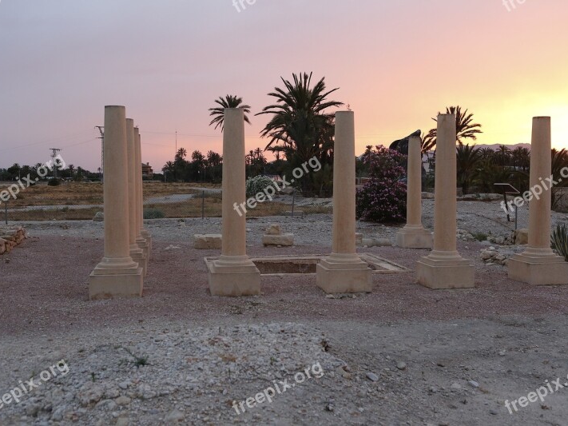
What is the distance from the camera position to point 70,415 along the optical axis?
4.52m

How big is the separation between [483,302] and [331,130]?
31315 millimetres

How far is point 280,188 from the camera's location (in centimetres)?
4558

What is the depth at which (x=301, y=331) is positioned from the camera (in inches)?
258

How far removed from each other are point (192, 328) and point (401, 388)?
281cm

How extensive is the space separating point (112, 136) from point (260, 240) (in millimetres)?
9752

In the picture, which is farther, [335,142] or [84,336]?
[335,142]

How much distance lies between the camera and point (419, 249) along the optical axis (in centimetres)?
1605

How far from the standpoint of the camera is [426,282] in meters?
10.1

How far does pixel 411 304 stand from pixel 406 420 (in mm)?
4165

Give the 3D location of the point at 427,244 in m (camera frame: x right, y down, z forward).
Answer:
(4.46, 0.97, 16.37)

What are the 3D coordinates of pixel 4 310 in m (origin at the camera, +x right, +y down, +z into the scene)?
(-4.19, 1.46, 8.07)

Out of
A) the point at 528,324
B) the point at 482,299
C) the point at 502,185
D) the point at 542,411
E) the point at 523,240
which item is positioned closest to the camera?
the point at 542,411

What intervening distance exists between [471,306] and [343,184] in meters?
3.05

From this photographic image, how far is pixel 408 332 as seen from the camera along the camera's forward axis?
7177 millimetres

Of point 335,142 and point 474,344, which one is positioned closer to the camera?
point 474,344

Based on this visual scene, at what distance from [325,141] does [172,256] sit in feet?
86.9

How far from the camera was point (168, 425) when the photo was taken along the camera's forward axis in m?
4.41

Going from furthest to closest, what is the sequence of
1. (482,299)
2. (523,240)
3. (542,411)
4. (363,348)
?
(523,240)
(482,299)
(363,348)
(542,411)

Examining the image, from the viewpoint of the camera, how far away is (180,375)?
201 inches

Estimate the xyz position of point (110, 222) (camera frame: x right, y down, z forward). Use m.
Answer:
(-2.97, 0.16, 9.18)

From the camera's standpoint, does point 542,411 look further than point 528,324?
No

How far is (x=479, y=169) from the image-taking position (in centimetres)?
3873
